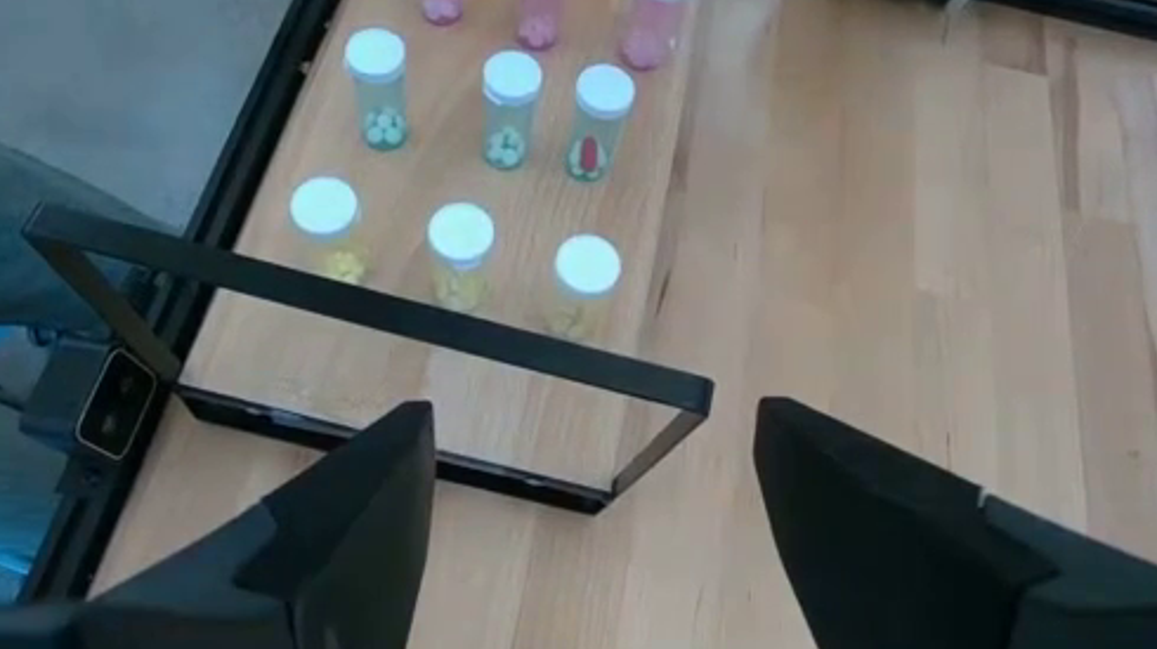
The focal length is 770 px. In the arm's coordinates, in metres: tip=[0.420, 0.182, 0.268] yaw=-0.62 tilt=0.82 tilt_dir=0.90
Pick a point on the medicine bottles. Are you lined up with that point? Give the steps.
Medicine bottles: at (504, 109)
Where the gripper would land, going straight down: (525, 607)
Offset right in the picture ≈ -0.017 m
Offset up in the picture ≈ 0.206 m
Picture right, in the arm's axes = (cos(yaw), sin(yaw)) = (cos(-0.62), sin(-0.62)) = (0.814, -0.581)
Picture up, in the arm's axes = (-sin(yaw), cos(yaw)) = (0.581, 0.814)
Move = offset right × picture right + offset up × picture up = -0.017 × (0.814, -0.581) + 0.206 × (0.581, 0.814) = (0.106, 0.178) m
Goal = tip + move = (0.420, 0.182) + (0.106, 0.178) = (0.526, 0.360) m
Length of the move = √(0.106² + 0.178²) = 0.207 m
Lined up (within 0.02 m)? 0.207 ≥ 0.02, so no
